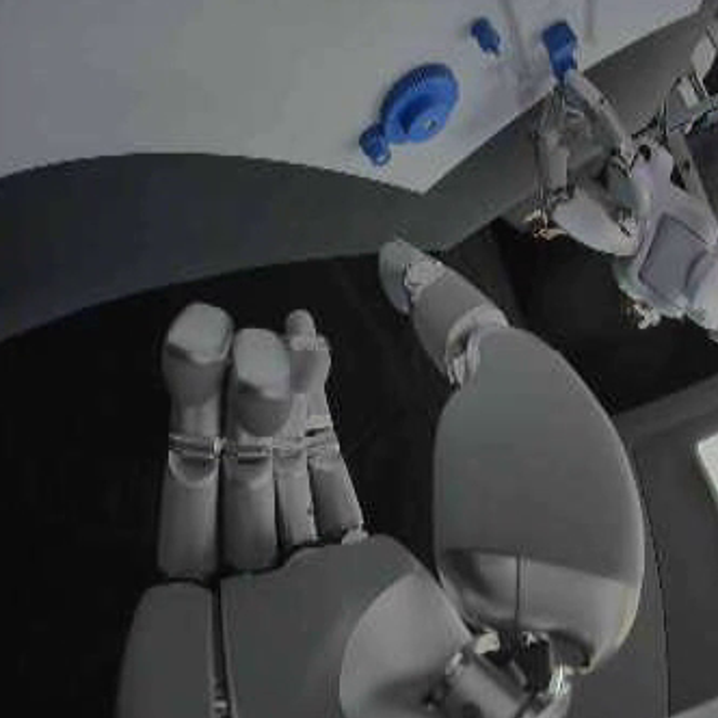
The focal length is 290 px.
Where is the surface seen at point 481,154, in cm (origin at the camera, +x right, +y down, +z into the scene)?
(15.8, -21.6, 32.9)

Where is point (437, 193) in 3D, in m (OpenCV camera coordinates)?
(0.115, -0.196, 0.397)

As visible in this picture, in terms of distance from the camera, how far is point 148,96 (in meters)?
0.090

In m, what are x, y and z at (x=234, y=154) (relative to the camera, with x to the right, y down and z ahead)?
(-0.077, -0.101, 0.155)

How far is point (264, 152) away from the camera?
0.550 ft

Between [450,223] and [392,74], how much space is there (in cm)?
48.5

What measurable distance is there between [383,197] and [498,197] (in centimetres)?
37.6

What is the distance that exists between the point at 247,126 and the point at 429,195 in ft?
1.014

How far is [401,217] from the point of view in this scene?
42.4cm

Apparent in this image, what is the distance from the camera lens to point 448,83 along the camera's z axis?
15.7 centimetres

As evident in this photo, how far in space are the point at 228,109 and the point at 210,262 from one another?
0.522 feet

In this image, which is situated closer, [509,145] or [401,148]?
[401,148]

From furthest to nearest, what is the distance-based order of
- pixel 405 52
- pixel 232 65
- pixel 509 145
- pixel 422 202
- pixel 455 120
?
pixel 422 202, pixel 509 145, pixel 455 120, pixel 405 52, pixel 232 65

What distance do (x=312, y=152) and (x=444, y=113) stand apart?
9.8 cm

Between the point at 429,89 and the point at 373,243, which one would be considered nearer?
the point at 429,89

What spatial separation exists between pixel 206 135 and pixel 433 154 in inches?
8.90

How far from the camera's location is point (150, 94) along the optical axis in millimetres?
90

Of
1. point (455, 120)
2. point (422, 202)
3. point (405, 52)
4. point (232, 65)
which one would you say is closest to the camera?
point (232, 65)

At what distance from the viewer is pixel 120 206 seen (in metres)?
0.133

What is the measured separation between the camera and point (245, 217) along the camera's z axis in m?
0.227

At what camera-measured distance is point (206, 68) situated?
9.6 centimetres

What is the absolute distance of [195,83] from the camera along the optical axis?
3.91 inches

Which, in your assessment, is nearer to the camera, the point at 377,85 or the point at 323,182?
the point at 377,85
